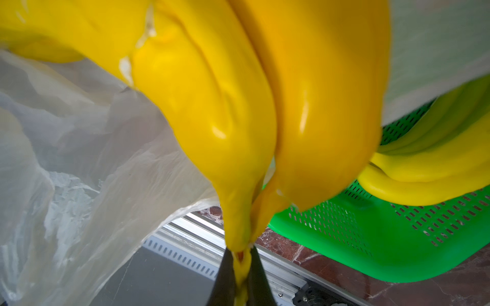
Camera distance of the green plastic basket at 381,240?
24.5 cm
